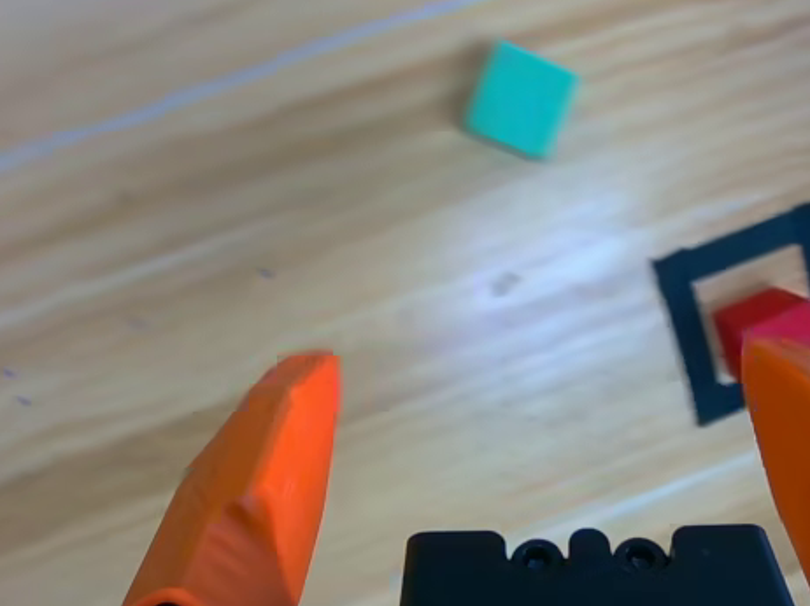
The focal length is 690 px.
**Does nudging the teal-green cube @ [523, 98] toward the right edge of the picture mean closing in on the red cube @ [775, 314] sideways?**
yes

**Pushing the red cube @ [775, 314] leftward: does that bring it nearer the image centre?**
yes

